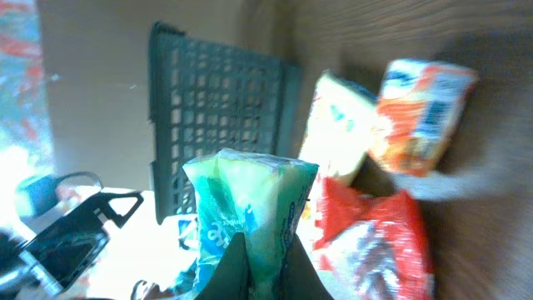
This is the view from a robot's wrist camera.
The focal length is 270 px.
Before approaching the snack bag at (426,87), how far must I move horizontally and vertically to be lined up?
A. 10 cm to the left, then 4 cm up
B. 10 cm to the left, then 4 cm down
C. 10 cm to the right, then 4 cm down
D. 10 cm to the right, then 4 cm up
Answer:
D
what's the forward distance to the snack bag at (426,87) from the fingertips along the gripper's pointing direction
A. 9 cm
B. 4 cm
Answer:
A
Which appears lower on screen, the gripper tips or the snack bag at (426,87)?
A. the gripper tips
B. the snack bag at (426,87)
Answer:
A
